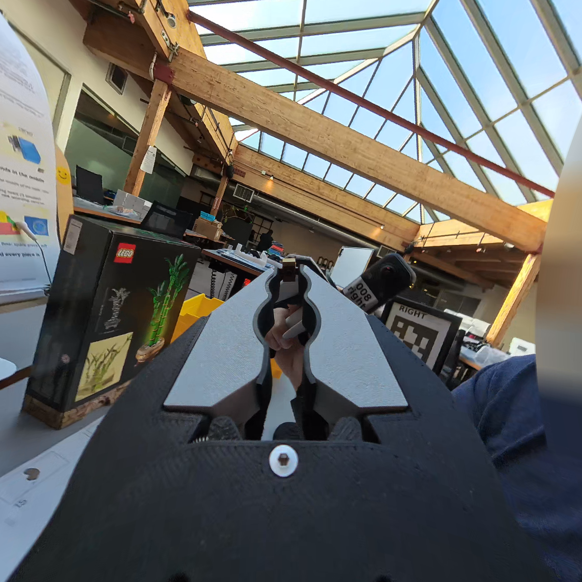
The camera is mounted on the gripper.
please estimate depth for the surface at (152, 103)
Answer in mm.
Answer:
About 3984 mm
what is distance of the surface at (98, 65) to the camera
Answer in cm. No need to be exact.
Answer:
About 417 cm
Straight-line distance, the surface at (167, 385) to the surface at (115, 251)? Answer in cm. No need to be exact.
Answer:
About 28 cm
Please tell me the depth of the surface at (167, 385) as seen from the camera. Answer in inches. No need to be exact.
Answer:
About 3 in
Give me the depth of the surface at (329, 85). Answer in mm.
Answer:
About 4056 mm
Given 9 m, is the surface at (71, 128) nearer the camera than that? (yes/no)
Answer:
Yes
